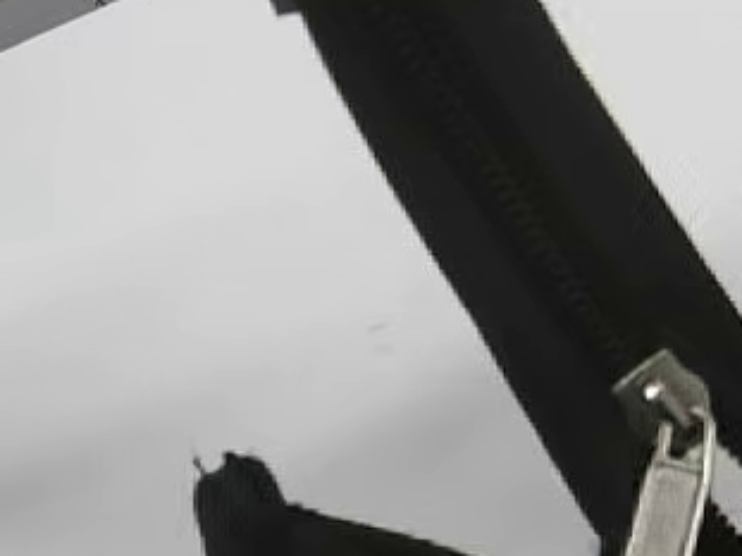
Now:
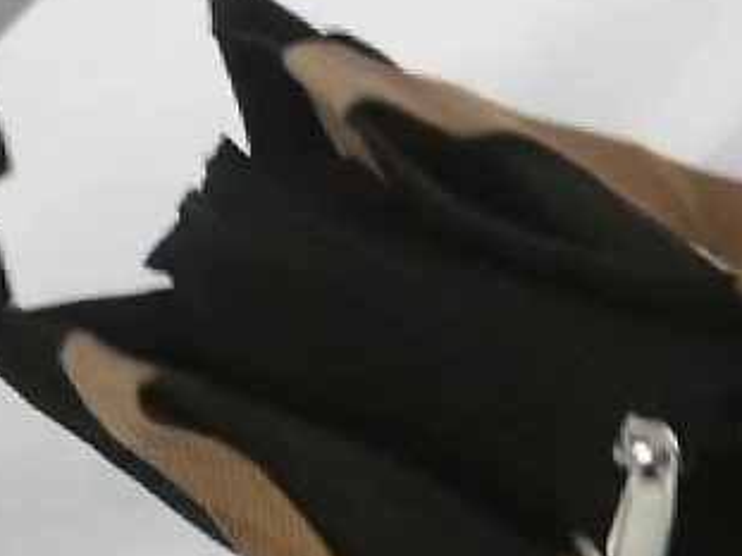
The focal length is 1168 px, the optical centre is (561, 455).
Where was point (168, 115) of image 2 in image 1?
[302, 112]
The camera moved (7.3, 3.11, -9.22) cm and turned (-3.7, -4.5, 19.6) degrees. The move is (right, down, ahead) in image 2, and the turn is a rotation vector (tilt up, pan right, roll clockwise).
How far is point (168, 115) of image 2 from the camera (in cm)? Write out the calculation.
Match in image 1: (302, 112)
Lens distortion: small
Corrected for the turn = (302, 112) rotated by (3.7, 4.5, -19.6) degrees = (279, 129)
Disparity in x = 279 − 168 = 111 px
Pixels from centre = 279 − 561 = -282 px
Depth = (focal length × move right − pixels from centre × move ahead) ÷ disparity = (1168 × 7.3 − (-282) × (-9.22)) ÷ 111 = (8526.4 − 2600.04) ÷ 111 = 5926.36 ÷ 111 = 53.4 cm
